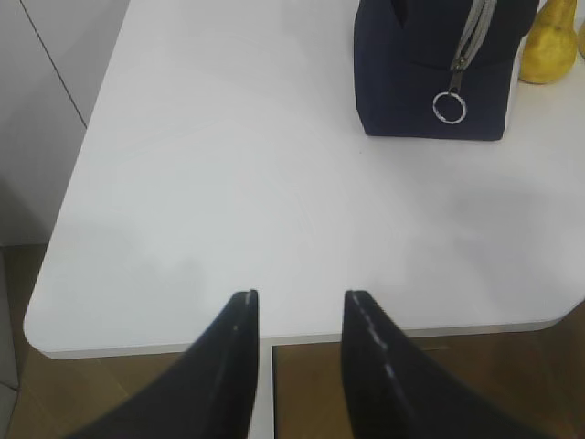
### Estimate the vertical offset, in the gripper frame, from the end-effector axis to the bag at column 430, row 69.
4.3 centimetres up

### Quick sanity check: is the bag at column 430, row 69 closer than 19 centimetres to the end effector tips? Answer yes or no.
no

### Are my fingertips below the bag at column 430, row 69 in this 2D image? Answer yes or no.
yes

